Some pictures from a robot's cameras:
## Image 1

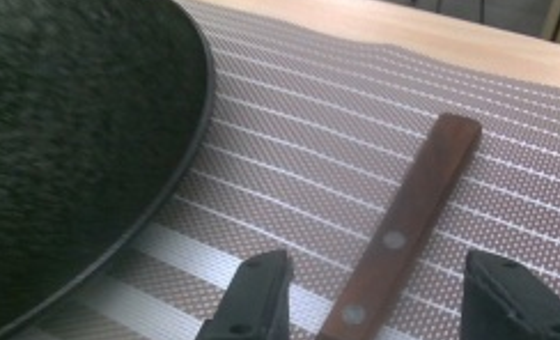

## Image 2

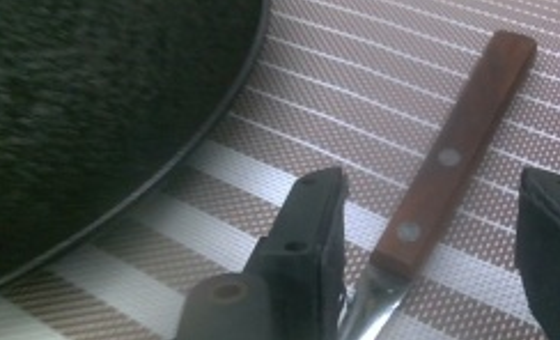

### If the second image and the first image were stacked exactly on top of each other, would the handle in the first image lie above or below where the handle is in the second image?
below

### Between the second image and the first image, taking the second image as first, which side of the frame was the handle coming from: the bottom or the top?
the top

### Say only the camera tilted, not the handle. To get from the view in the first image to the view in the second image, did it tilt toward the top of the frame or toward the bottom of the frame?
toward the bottom of the frame

